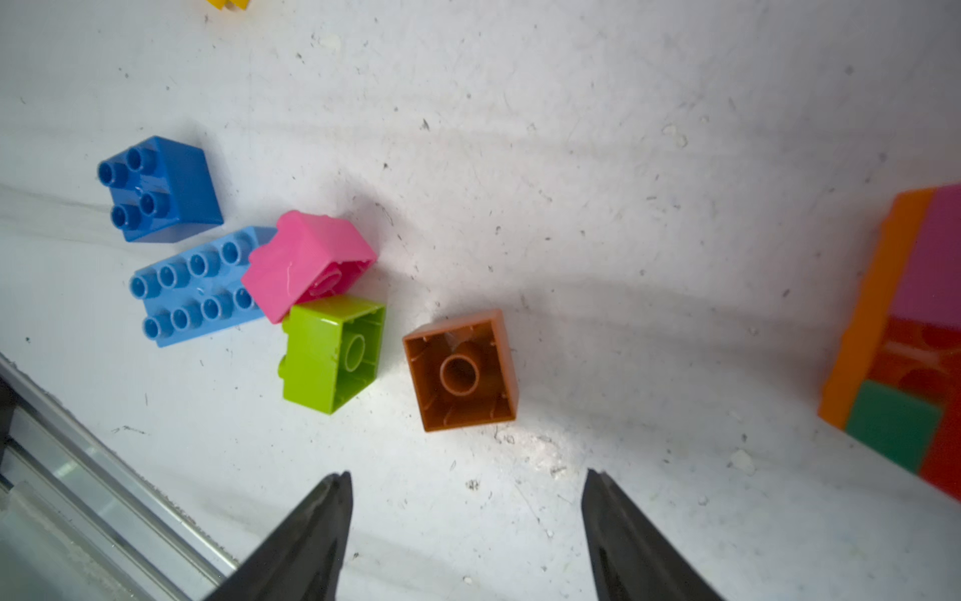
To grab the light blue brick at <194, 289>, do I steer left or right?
Left

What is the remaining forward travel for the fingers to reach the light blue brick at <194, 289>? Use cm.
5.7 cm

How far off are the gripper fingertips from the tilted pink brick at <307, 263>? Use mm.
81 mm

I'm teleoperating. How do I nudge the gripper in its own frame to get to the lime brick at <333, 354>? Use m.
Left 0.045 m, up 0.024 m, forward 0.028 m

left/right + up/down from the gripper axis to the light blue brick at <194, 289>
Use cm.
Left 10.8 cm, up 3.2 cm

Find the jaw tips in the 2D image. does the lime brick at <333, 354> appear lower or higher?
Higher

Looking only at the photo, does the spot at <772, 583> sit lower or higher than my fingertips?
Lower

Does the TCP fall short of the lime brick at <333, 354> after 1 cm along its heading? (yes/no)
Yes

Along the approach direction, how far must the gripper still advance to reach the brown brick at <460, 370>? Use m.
0.033 m

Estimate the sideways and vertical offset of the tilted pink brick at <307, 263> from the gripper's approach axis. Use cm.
Left 5.2 cm, up 5.0 cm

